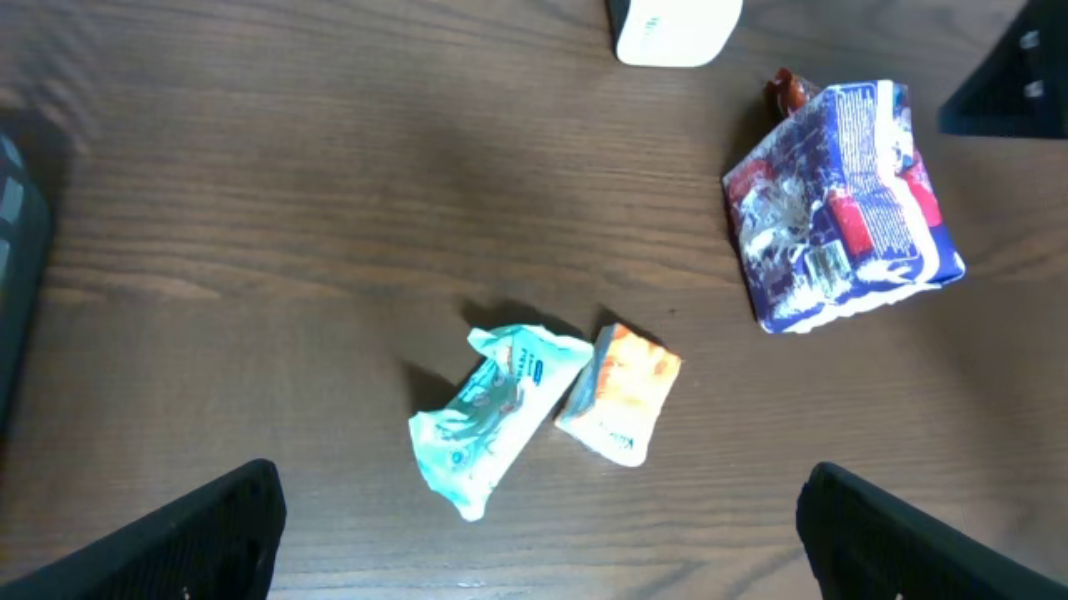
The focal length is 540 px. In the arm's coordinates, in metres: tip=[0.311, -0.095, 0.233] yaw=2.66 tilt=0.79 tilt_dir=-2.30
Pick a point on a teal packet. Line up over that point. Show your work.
Teal packet: at (473, 435)
Spot straight below the gripper: (445, 475)
Offset right in the image ≈ 0.014 m
Offset up in the image ≈ 0.021 m
Image right, in the arm's axes = (cos(yaw), sin(yaw)) = (cos(2.66), sin(2.66)) = (-0.886, 0.463)
Image up, in the arm's axes = (-sin(yaw), cos(yaw)) = (-0.463, -0.886)
Move = offset right × image right + offset up × image up = 0.014 × (-0.886, 0.463) + 0.021 × (-0.463, -0.886) = (-0.022, -0.012) m
Target = tip + move = (0.311, -0.095) + (-0.022, -0.012) = (0.289, -0.107) m
Length of the move = √((-0.022)² + (-0.012)²) = 0.025 m
Lined up before moving (within 0.02 m)? 0.025 ≥ 0.02, so no
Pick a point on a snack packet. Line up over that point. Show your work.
Snack packet: at (621, 390)
Spot straight below the gripper: (445, 475)
Offset right in the image ≈ 0.102 m
Offset up in the image ≈ 0.049 m
Image right, in the arm's axes = (cos(yaw), sin(yaw)) = (cos(2.66), sin(2.66)) = (-0.886, 0.463)
Image up, in the arm's axes = (-sin(yaw), cos(yaw)) = (-0.463, -0.886)
Move = offset right × image right + offset up × image up = 0.102 × (-0.886, 0.463) + 0.049 × (-0.463, -0.886) = (-0.113, 0.004) m
Target = tip + move = (0.311, -0.095) + (-0.113, 0.004) = (0.198, -0.091) m
Length of the move = √((-0.113)² + 0.004²) = 0.113 m
Lined up before moving (within 0.02 m)? 0.113 ≥ 0.02, so no
